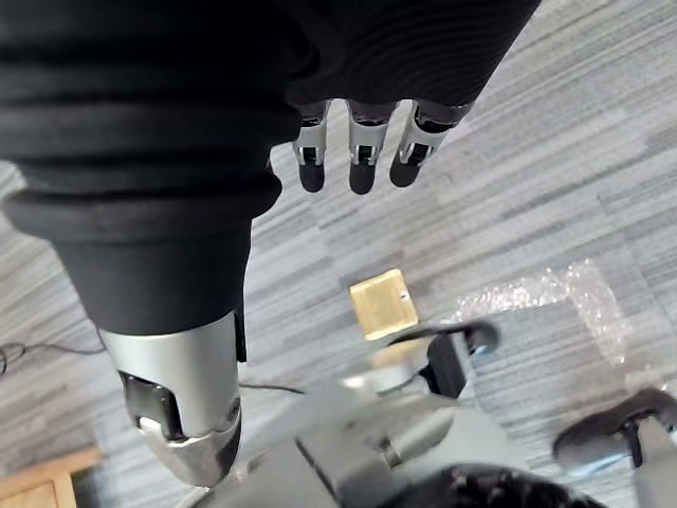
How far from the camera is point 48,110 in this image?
37 millimetres

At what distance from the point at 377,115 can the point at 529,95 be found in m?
0.63

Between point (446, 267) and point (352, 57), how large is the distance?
23.11 inches

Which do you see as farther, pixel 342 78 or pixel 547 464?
pixel 547 464

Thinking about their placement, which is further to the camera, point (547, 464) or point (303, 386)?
point (303, 386)

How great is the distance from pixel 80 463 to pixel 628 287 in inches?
51.25

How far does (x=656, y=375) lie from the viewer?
0.50 meters

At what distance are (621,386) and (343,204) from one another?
1.924 feet

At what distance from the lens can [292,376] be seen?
0.70m

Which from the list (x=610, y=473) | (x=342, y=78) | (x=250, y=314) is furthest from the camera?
(x=250, y=314)

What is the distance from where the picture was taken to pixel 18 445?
3.402 ft

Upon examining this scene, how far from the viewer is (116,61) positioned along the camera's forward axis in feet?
0.12

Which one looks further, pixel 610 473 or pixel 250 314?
pixel 250 314

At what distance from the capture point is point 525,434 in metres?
0.54

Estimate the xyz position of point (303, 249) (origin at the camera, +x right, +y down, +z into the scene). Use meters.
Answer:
(-0.066, -0.037, 0.736)

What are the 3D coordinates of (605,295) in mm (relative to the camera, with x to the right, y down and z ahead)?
(452, 50, 529)

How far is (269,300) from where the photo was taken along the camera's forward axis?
29.66 inches

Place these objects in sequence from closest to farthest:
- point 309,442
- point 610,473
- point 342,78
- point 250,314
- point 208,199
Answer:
point 208,199 → point 342,78 → point 309,442 → point 610,473 → point 250,314

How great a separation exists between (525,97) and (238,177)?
28.36 inches

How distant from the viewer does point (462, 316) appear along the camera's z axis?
0.59 m

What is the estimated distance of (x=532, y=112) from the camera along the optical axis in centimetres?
58.6

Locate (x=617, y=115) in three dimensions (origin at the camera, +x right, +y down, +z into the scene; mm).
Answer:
(481, -253, 537)

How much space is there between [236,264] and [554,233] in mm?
641
